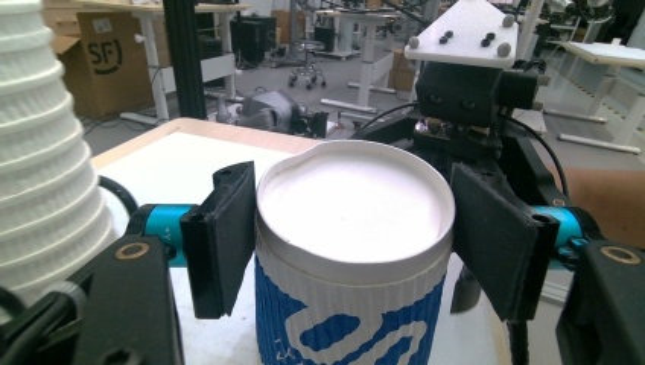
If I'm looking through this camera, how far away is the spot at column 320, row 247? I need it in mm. ~83 millimetres.
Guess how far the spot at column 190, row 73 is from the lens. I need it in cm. ~129.0 centimetres.
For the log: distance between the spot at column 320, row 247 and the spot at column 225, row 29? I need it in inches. ~113.8 inches.
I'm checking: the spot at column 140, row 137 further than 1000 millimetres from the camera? No.
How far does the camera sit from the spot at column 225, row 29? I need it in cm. ~259.1 centimetres.
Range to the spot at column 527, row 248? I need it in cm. ~6.9 centimetres.
